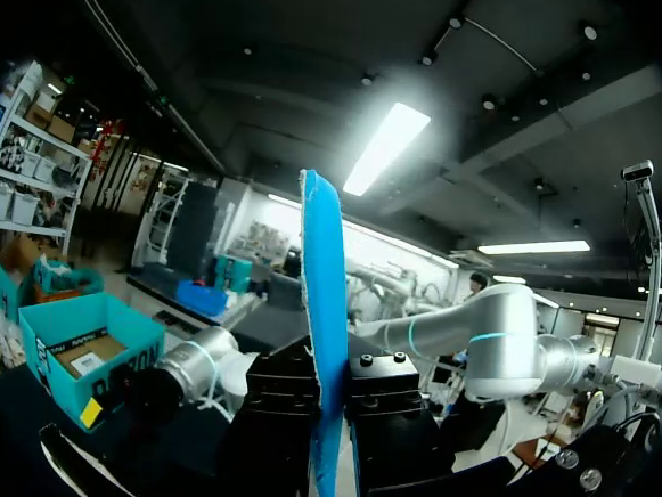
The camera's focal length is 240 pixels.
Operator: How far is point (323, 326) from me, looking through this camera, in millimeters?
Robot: Approximately 74 millimeters.
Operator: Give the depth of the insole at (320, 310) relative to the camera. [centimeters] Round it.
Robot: The depth is 7 centimeters.
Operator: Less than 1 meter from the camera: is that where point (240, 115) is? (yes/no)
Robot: no
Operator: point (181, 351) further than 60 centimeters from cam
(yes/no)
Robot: no
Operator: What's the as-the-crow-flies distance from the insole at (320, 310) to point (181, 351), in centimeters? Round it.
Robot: My estimate is 42 centimeters.
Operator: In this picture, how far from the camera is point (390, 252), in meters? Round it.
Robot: Roughly 4.33 meters from the viewpoint.
